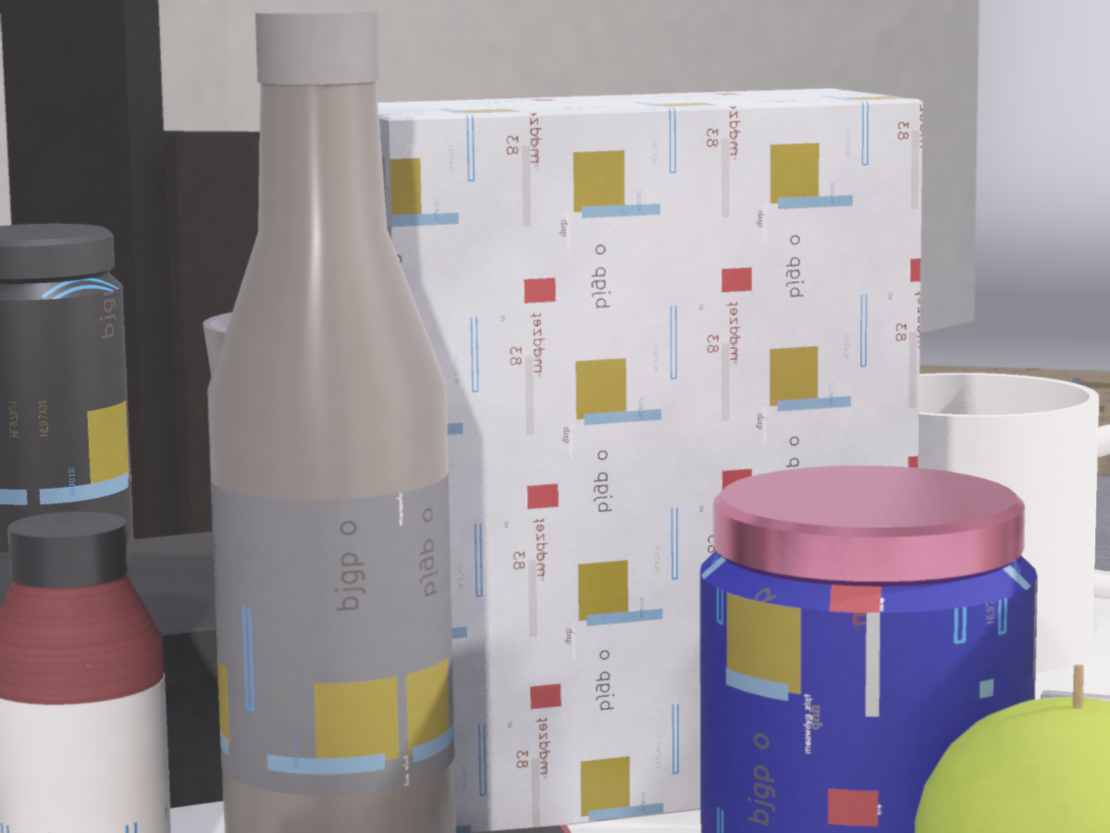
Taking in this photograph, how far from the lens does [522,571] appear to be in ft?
2.36

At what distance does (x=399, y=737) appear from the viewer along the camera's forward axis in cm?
64.4

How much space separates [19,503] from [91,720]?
25.4 cm

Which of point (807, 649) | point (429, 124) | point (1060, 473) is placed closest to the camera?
point (807, 649)

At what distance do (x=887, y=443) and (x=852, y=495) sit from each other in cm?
8.1

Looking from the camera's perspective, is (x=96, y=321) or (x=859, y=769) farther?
(x=96, y=321)

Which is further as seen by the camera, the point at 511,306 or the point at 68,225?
the point at 68,225

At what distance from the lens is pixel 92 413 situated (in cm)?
89.7

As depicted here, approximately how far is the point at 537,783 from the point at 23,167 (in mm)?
2117

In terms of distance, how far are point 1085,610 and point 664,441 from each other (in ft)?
0.78

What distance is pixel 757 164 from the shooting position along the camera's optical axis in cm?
71.9

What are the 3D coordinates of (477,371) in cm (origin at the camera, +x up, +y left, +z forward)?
(1.2, 2.1, 70.5)

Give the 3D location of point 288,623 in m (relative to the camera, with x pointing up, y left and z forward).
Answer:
(-0.051, 0.065, 0.635)

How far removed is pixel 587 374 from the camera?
2.344 feet

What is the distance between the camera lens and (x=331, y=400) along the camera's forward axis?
0.62m

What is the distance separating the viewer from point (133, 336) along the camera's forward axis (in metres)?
2.74

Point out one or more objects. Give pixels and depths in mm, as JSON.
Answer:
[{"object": "jar", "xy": [855, 641], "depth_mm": 631}, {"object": "box", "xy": [637, 393], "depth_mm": 720}]

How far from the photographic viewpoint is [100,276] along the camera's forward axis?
901mm
